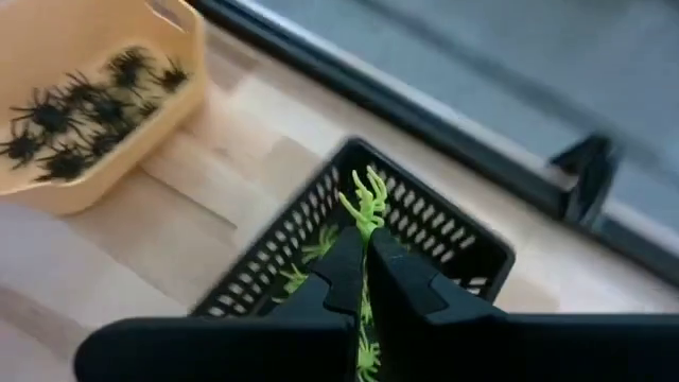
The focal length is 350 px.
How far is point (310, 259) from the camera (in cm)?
21.6
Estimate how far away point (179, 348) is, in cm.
3.4
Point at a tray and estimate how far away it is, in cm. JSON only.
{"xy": [65, 36], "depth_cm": 22.8}
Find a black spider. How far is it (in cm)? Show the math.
Position in the image: (173, 77)
Edges: (160, 85), (181, 65)
Size in pixels = sqrt((181 - 160)^2 + (85 - 65)^2) = 29 px
Actual size ≈ 2.1 cm
Depth = focal length * actual size / size in pixels = 350 * 2.1 / 29 = 25.3 cm
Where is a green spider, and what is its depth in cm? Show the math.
Position in the image: (312, 248)
Edges: (302, 262), (336, 227)
Size in pixels = sqrt((336 - 302)^2 + (262 - 227)^2) = 49 px
Actual size ≈ 3.2 cm
Depth = focal length * actual size / size in pixels = 350 * 3.2 / 49 = 22.9 cm
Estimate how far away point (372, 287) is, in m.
0.094
